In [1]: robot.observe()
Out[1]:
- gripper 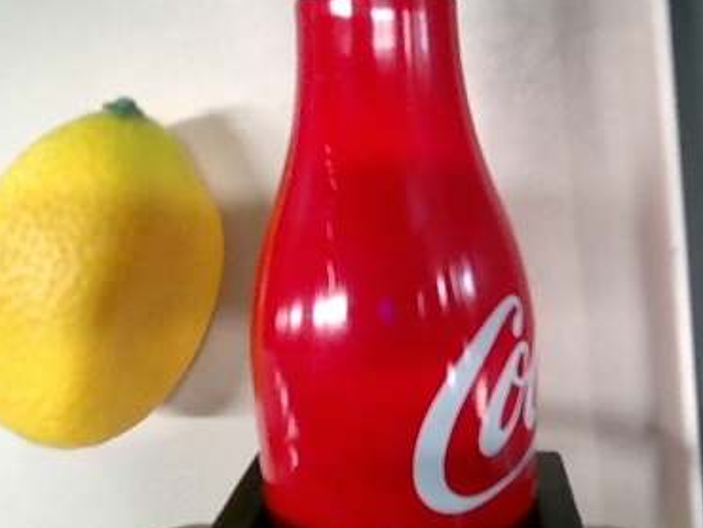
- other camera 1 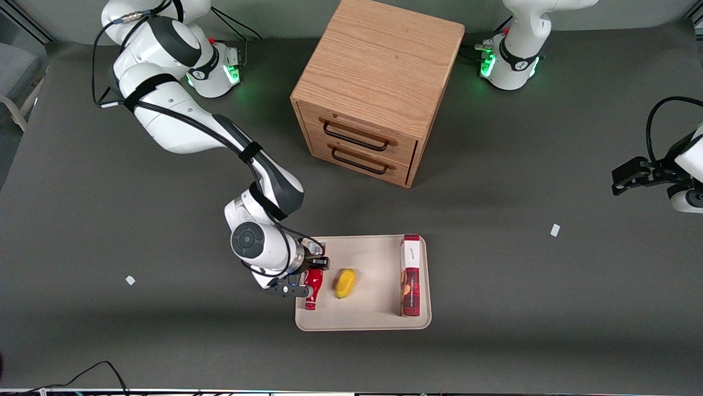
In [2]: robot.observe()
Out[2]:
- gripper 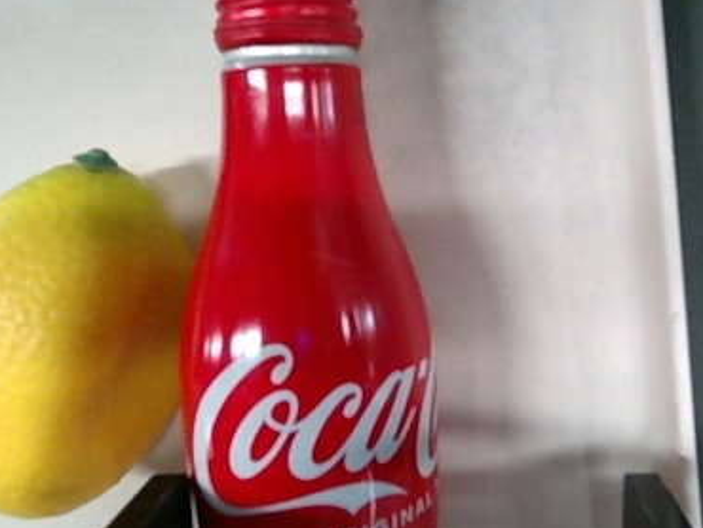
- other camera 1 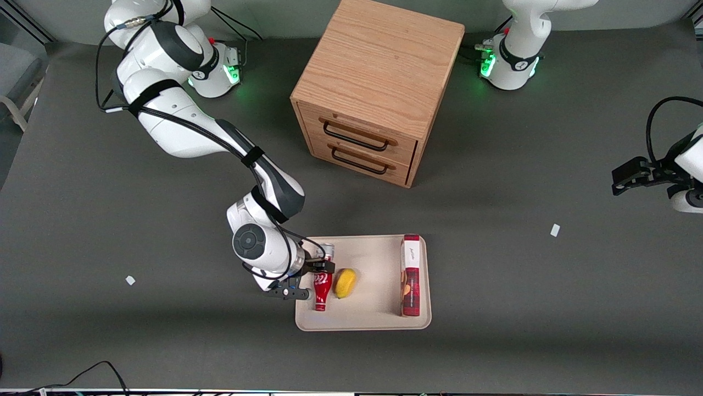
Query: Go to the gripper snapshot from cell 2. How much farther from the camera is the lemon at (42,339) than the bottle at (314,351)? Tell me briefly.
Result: It's 1.0 in deeper.
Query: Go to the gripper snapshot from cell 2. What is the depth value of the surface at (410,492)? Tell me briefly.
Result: Depth: 5.5 in.
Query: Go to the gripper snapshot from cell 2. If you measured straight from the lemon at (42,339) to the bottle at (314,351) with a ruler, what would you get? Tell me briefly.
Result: It comes to 2.3 in.
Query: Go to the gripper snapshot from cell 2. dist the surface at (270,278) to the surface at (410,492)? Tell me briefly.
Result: Straight line: 1.9 in.
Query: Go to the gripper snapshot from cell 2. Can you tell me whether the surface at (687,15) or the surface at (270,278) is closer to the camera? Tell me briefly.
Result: The surface at (270,278) is closer to the camera.
